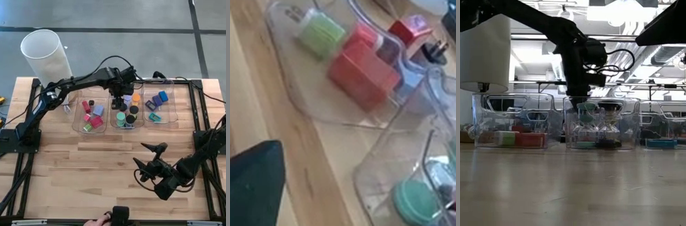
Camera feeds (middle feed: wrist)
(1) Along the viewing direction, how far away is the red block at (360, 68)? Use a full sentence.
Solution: The distance from the camera to the red block at (360, 68) comes out to 40.0cm.
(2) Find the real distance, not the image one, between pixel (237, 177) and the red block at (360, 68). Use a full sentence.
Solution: The real-world distance between pixel (237, 177) and the red block at (360, 68) is approximately 32.0cm.
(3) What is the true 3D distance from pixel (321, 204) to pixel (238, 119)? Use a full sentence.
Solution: In the real scene, pixel (321, 204) and pixel (238, 119) are separated by 8.3cm, point to point.
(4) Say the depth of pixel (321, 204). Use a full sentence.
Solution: From where the picture was taken, pixel (321, 204) is about 31.7cm away.
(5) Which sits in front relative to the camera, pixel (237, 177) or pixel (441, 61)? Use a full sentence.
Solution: Between pixel (237, 177) and pixel (441, 61), the lens is nearest to pixel (237, 177).
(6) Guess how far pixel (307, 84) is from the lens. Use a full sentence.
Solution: The range from the camera to pixel (307, 84) is 39.3cm.
